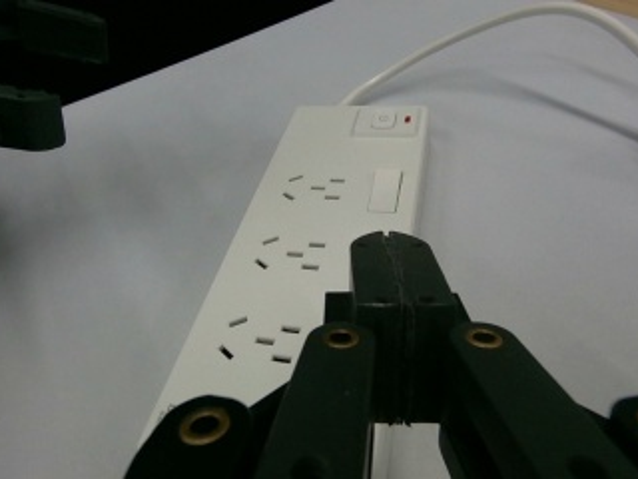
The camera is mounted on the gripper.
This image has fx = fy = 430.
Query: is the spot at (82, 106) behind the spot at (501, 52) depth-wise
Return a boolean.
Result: true
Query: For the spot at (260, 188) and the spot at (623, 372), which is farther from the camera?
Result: the spot at (260, 188)
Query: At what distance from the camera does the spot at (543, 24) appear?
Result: about 0.342m
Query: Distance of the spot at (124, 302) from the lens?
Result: about 0.230m
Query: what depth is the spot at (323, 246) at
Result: about 0.198m
